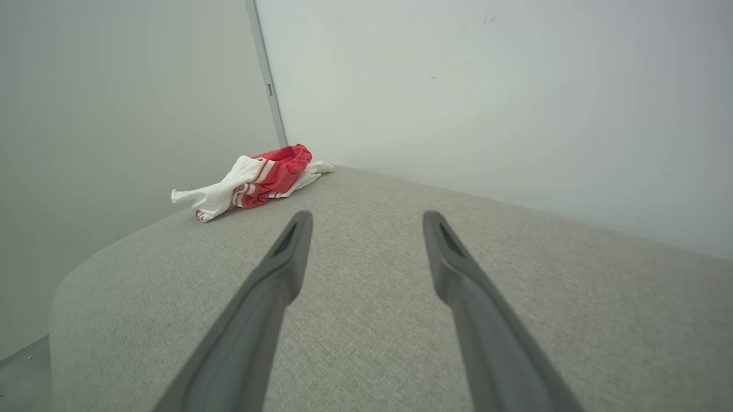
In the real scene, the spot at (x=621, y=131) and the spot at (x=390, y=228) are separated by 38.4 centimeters, point to point.
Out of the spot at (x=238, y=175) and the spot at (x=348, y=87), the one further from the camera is the spot at (x=348, y=87).
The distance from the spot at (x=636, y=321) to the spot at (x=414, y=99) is 54.0 centimeters.
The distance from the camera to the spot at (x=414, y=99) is 62.5 centimeters.
